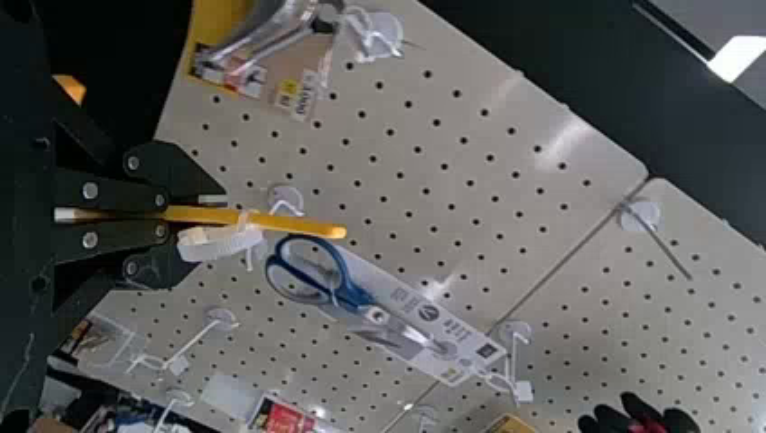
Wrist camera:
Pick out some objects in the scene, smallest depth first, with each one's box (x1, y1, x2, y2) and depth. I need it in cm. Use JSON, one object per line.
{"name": "metal pliers", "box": [202, 0, 345, 76], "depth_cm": 23.2}
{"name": "white pegboard hook", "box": [341, 5, 405, 63], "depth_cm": 30.7}
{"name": "blue-handled scissors", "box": [266, 235, 376, 314], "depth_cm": 32.1}
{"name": "white pegboard hook", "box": [618, 198, 692, 281], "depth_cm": 35.8}
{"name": "white pegboard hook", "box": [267, 184, 305, 216], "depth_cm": 37.8}
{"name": "white pegboard hook", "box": [125, 307, 240, 373], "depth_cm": 45.5}
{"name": "white pegboard hook", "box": [152, 388, 195, 433], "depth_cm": 52.9}

